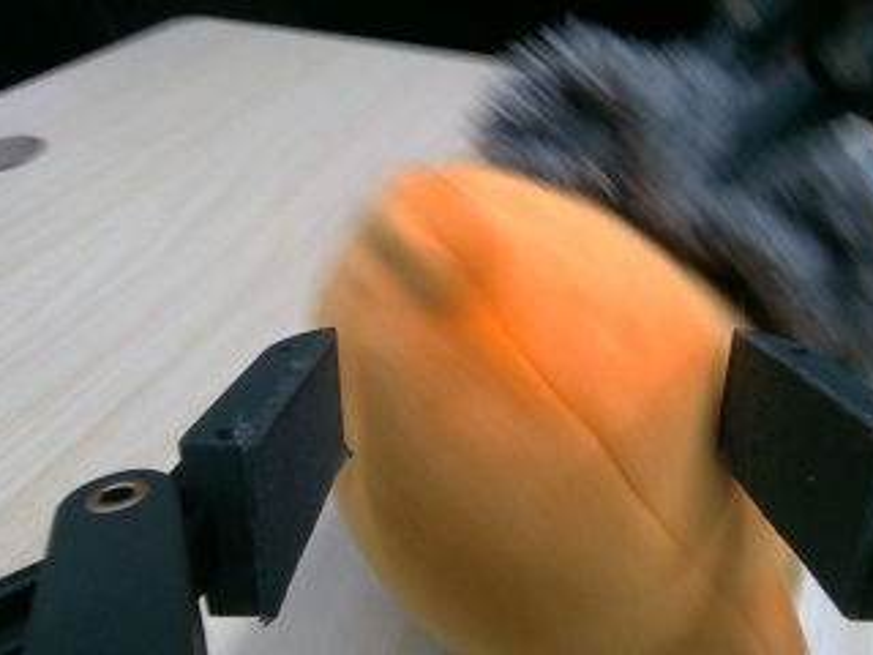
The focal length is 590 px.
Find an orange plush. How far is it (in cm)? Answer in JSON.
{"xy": [557, 528], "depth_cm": 10.2}
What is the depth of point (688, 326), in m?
0.096
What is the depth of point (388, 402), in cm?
9.5
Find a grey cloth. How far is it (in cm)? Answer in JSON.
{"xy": [615, 113], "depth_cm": 11.8}
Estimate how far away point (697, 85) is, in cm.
12.0
